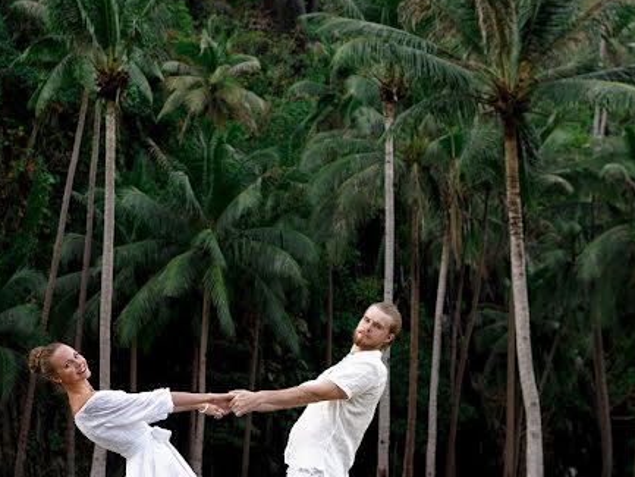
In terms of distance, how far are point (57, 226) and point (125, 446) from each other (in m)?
26.0

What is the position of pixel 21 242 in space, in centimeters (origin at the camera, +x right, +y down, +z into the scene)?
(-821, 11, 3113)

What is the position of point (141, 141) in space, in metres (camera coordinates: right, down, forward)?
(-5.40, -2.98, 34.88)

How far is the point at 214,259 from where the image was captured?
28.3 m

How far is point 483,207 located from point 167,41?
1142 cm

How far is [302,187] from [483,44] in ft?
39.7

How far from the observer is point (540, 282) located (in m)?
35.9

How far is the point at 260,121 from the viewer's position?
38774 mm

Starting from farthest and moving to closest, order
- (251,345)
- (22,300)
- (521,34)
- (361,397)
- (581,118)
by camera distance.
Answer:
(581,118) > (251,345) > (22,300) > (521,34) > (361,397)

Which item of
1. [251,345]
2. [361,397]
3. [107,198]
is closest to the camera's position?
[361,397]

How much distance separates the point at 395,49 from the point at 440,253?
16.1 metres

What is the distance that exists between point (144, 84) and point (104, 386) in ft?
31.2

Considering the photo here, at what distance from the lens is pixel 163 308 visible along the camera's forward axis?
2967cm

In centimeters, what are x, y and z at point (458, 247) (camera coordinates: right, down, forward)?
(342, 23, 2845)

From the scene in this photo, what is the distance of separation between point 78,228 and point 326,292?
8.06 m

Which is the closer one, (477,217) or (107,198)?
(107,198)

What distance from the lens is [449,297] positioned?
3857 centimetres

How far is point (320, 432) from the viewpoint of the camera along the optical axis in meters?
6.05

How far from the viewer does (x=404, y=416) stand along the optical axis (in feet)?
116

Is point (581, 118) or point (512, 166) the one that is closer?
point (512, 166)

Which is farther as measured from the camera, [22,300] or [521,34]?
[22,300]

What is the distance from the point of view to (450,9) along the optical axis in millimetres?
20080

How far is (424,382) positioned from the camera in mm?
36291
